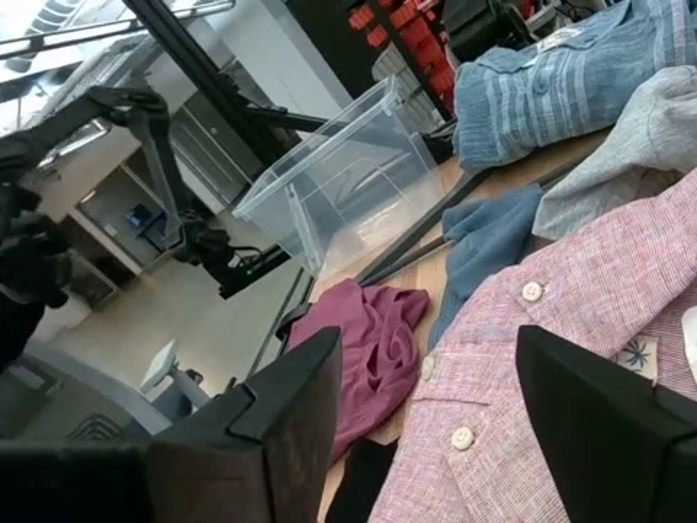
| the shirt near (543, 93) lateral offset from jaws | right 14.7 cm |
| the black cloth near (369, 462) in-plane TCP correction | left 1.9 cm, down 16.3 cm |
| remaining stroke from the fingertips to the black cloth near (369, 462) | 13.5 cm |
